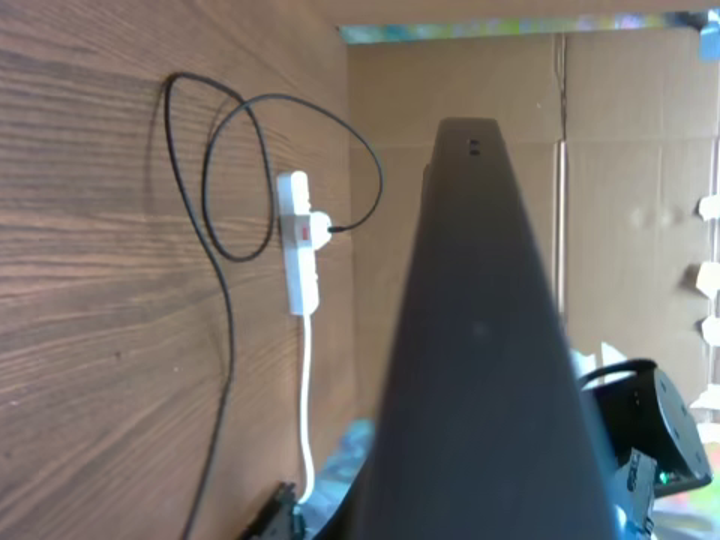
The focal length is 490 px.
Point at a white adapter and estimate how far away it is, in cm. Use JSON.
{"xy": [305, 224], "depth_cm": 67.4}
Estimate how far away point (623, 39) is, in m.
0.964
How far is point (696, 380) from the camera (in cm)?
101.7
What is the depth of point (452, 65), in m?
1.011
